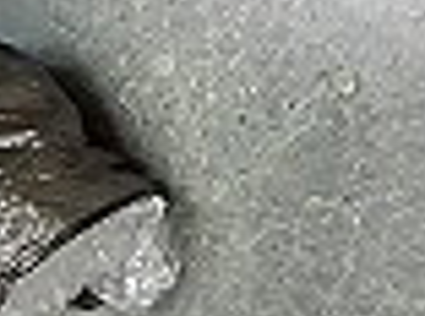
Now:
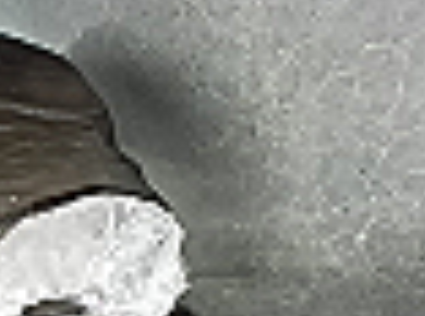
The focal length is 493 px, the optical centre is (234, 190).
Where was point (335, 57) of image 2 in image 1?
[274, 204]
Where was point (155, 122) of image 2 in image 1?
hidden
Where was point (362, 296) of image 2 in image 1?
out of view
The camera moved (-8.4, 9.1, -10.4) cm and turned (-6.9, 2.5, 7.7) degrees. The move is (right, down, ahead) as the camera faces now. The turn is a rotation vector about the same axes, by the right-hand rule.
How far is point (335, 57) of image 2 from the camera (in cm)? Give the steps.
Same point in image 1: (274, 204)
Lens distortion: small
Corrected for the turn = (274, 204) rotated by (6.9, -2.5, -7.7) degrees = (250, 141)
Disparity in x = 250 - 335 = -85 px
Pixels from centre = 250 - 234 = 16 px
Depth = (focal length · move right - pixels from centre · move ahead) / disparity = (493 · (-8.4) - 16 · (-10.4)) / (-85) = (-4141.2 - (-166.4)) / (-85) = -3974.8 / (-85) = 46.8 cm
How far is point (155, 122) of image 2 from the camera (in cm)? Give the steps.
Same point in image 1: hidden, so can't triangulate
Depth by eye ≈ 62.9 cm
